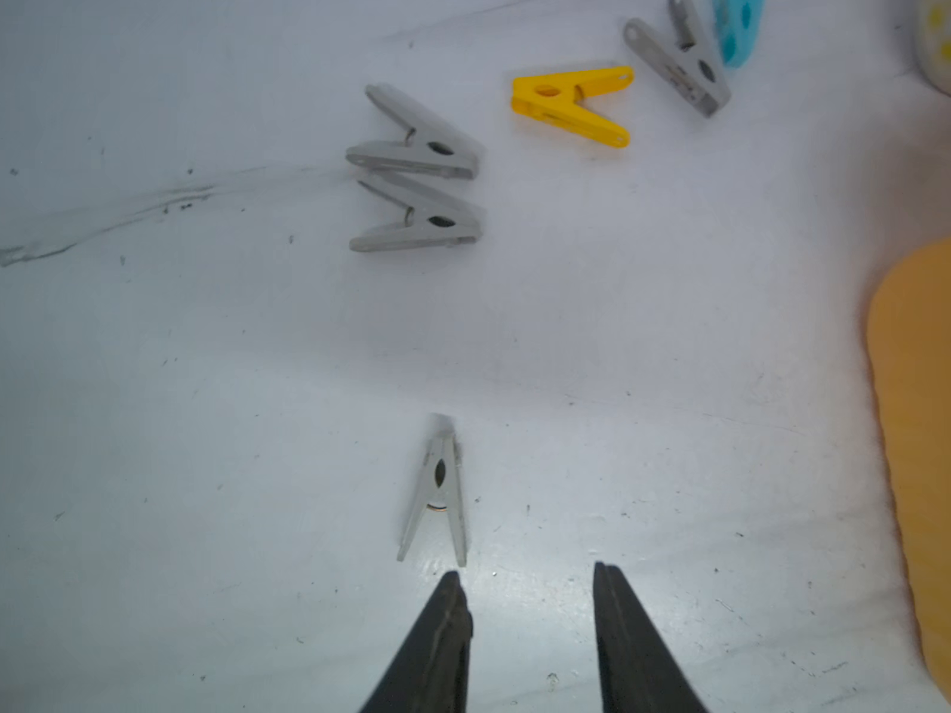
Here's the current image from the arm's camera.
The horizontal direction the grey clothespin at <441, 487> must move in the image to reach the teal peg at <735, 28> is right.
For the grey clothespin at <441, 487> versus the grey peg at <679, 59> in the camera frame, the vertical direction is down.
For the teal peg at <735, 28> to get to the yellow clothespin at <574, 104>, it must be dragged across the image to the left.
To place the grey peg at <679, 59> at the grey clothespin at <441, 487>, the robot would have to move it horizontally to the left in the image.
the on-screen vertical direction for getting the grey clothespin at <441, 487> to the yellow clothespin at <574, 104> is up
